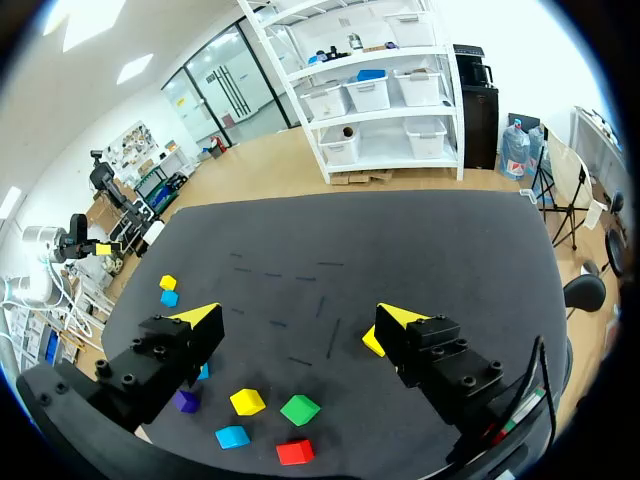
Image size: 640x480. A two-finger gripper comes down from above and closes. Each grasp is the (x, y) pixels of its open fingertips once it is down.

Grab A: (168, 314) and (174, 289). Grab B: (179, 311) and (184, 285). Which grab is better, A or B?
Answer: A

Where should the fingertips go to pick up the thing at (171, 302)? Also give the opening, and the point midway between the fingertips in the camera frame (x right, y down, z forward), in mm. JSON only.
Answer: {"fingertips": [[169, 314], [175, 288]], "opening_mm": 73, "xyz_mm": [-323, 165, 418]}

